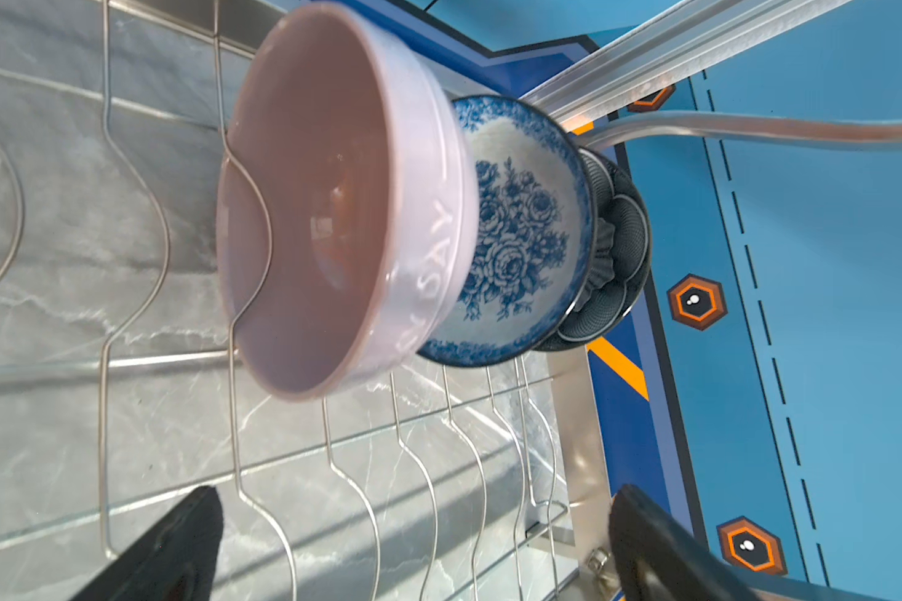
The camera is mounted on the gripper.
**Test item: indicate whether the blue floral bowl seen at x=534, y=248 is located left or right of the gripper.**
right

**Distance from the jaw tips to the blue floral bowl along the approach axis, in centimetres?**
13.6

**If I want the jaws centered on the blue floral bowl vertically in the wrist view, how far up or down do I go, in centimetres? Positive means down.**
-0.2

